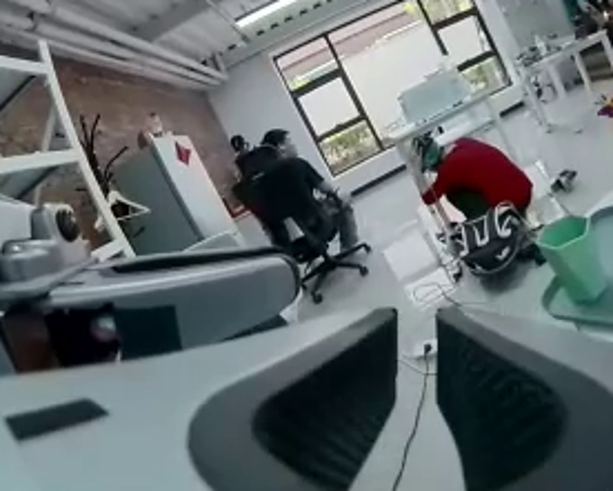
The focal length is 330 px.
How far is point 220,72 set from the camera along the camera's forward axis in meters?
4.388

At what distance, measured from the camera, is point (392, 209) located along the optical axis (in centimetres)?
334.6

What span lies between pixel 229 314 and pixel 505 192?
1.758 m

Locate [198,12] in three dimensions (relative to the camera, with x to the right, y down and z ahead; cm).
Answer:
(-119.9, -215.7, 284.7)

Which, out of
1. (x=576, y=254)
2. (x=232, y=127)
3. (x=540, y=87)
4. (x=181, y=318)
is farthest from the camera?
(x=232, y=127)

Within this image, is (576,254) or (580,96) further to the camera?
(580,96)

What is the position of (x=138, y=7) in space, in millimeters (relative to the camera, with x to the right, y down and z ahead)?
(-1703, -2013, 2615)

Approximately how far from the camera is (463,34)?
3.545 metres

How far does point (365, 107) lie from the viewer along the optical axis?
420.8cm

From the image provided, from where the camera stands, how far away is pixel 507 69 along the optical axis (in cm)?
359.3

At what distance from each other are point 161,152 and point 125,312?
2315 mm

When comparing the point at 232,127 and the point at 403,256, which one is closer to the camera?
the point at 403,256

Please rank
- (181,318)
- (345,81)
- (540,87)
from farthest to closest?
(345,81) > (540,87) > (181,318)

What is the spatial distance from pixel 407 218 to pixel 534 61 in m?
1.869

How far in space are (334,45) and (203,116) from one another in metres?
2.045

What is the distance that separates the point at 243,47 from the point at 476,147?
155.00 inches

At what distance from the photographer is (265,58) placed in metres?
4.252

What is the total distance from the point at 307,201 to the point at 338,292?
0.674 meters

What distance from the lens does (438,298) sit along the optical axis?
5.514 feet

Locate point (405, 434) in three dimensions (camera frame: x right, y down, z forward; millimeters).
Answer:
(302, 674, 1140)

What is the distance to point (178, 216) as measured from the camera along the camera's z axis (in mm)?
2230

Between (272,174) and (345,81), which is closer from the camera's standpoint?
(272,174)

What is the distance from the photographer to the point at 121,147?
8.841 feet
